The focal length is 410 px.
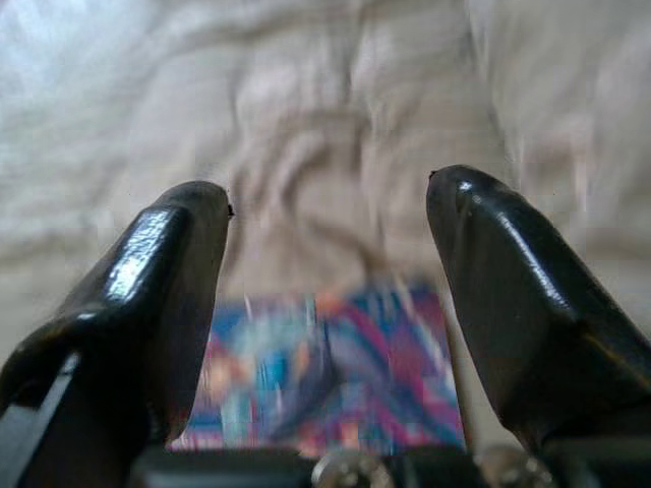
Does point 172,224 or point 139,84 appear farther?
point 139,84

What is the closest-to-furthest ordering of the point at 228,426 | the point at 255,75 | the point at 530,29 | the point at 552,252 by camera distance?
the point at 552,252, the point at 228,426, the point at 530,29, the point at 255,75

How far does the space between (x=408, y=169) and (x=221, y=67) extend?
308mm

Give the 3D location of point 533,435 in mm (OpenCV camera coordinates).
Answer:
(33, 31, 63)

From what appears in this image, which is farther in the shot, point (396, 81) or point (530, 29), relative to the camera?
point (396, 81)

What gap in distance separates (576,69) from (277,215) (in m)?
0.244

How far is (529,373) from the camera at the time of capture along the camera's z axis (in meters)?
0.062

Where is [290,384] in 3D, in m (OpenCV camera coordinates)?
(-0.021, 0.096, 0.269)

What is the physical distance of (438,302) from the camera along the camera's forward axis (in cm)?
27.4

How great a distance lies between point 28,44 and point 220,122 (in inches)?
18.78

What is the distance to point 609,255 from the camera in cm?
19.3

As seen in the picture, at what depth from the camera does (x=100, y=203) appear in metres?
0.428

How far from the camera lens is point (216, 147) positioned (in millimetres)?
432

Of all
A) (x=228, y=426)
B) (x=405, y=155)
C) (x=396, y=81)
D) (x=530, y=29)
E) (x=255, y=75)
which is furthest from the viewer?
(x=255, y=75)

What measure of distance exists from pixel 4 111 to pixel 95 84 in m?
0.142

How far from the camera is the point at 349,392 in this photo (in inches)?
10.09

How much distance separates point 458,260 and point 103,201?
43.4 centimetres

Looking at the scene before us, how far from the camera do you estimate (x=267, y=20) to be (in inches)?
21.58

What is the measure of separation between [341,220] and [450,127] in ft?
0.460

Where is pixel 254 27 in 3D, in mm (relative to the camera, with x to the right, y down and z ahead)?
(-92, -289, 547)

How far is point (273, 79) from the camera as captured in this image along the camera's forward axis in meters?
0.483

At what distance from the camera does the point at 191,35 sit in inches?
22.72

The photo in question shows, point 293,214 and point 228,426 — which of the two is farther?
point 293,214
